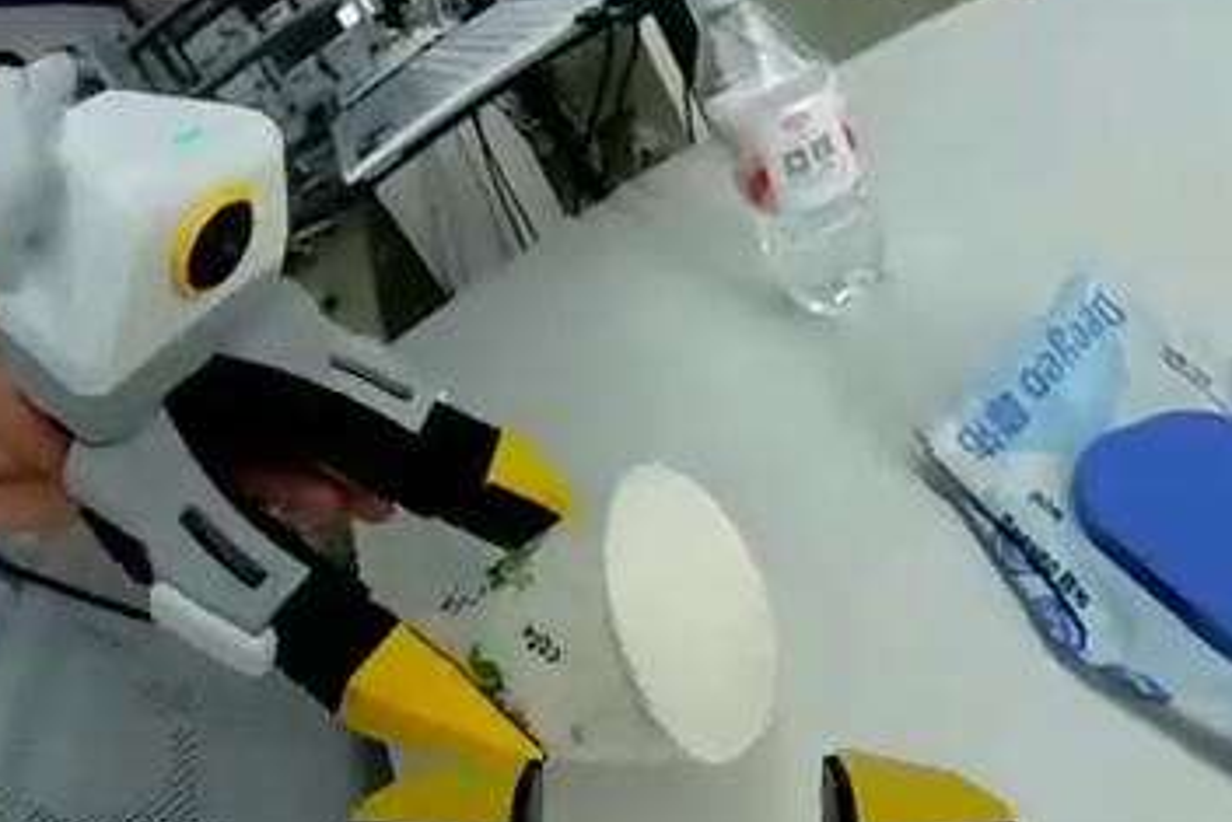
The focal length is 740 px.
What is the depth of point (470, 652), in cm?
16.9
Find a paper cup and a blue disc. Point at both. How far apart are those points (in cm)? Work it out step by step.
Paper cup: at (614, 634), depth ≈ 14.7 cm
Blue disc: at (1205, 505), depth ≈ 18.9 cm
Gap across the image ≈ 18.5 cm
Depth gap = 18.9 - 14.7 = 4.2 cm
Straight-line distance = √(gap across the image² + depth gap²) = √(18.5² + 4.2²) = 19.0 cm
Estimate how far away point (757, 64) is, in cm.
27.0
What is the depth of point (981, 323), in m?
0.303
